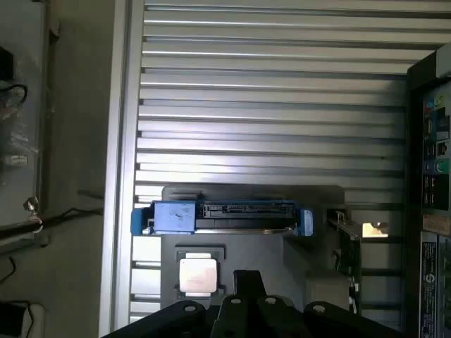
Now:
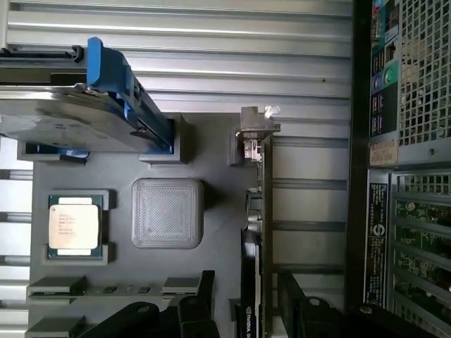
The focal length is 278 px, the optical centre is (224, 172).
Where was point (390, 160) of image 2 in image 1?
[442, 230]
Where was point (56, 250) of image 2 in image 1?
[184, 293]
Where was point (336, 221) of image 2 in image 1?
[393, 268]
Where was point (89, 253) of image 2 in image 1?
[209, 295]
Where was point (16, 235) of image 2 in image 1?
[144, 278]
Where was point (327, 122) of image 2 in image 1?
[385, 191]
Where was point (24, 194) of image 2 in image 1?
[154, 247]
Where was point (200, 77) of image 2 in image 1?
[286, 156]
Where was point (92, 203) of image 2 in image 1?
[211, 257]
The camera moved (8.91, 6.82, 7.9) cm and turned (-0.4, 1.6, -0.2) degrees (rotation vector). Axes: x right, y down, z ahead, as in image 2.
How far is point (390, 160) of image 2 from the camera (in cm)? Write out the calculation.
In image 1: (442, 230)
Lens distortion: small
With the camera's turn undone = (442, 230) rotated by (0.4, -1.6, 0.2) degrees = (429, 228)
Disparity in y = 228 - 160 = 68 px
Pixels from centre = 228 - 172 = 56 px
Depth = (focal length * move down - pixels from centre * move ahead) / disparity = (278 * 6.82 - 56 * 7.9) / 68 = (1895.96 - 442.4) / 68 = 1453.56 / 68 = 21.4 cm
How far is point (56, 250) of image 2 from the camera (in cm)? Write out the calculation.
In image 1: (184, 293)
Lens distortion: small
With the camera's turn undone = (184, 293) rotated by (0.4, -1.6, 0.2) degrees = (176, 291)
Disparity in x = 176 - 56 = 120 px
Pixels from centre = 176 - 224 = -48 px
Depth = (focal length * move right - pixels from centre * move ahead) / disparity = (278 * 8.91 - (-48) * 7.9) / 120 = (2476.98 - (-379.2)) / 120 = 2856.18 / 120 = 23.8 cm
